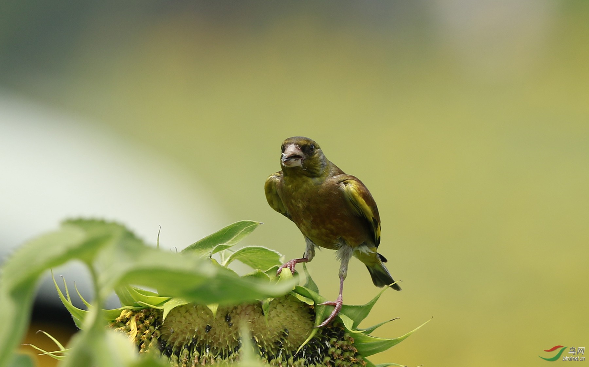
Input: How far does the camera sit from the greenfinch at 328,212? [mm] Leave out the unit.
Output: 478
